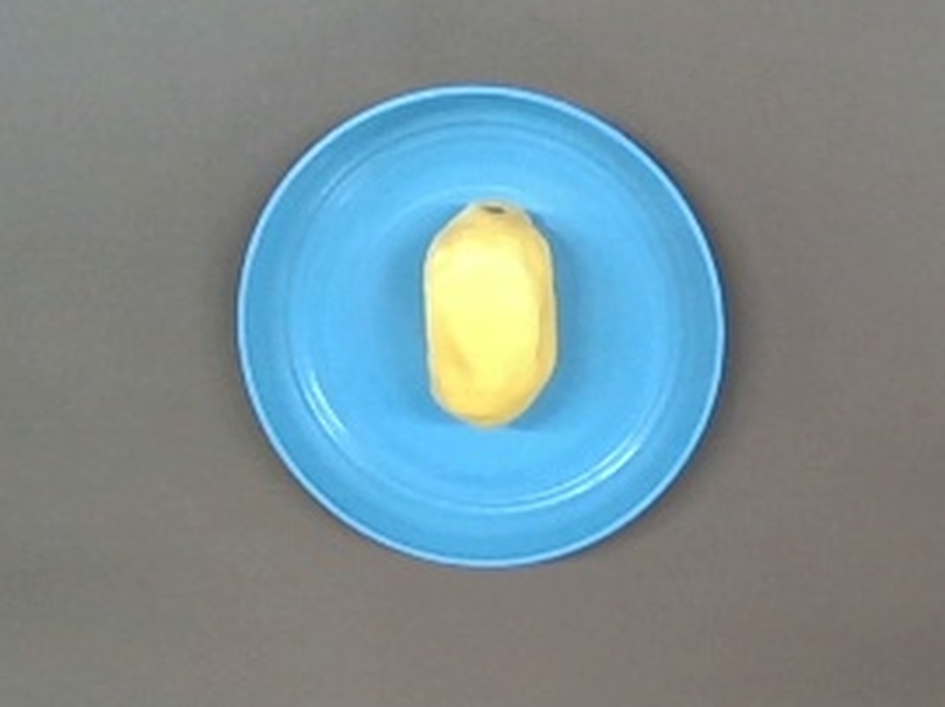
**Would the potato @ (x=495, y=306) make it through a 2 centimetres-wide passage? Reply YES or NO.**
NO.

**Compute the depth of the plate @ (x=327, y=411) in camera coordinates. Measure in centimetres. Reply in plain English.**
The plate @ (x=327, y=411) has a depth from the camera of 57.3 centimetres.

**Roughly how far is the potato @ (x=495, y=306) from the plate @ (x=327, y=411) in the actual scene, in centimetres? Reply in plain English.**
The distance of the potato @ (x=495, y=306) from the plate @ (x=327, y=411) is about 10.3 centimetres.

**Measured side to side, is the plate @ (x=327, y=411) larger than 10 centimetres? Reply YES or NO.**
YES.

